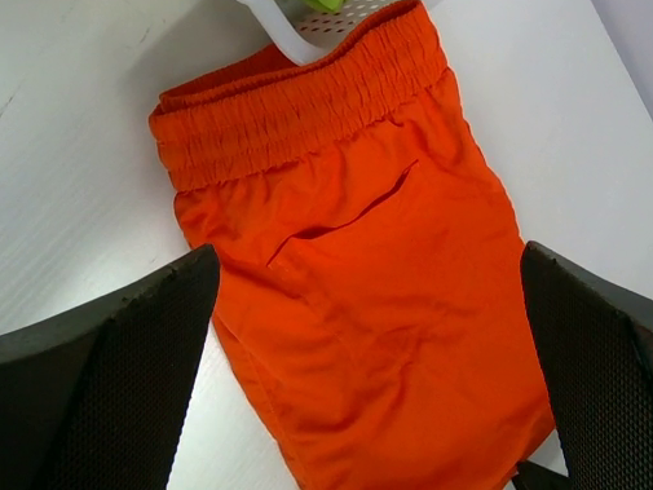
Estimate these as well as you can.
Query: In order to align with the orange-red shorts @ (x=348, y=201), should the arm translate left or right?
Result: Left
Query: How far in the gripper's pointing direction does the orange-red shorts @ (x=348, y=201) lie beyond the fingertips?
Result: 134 mm
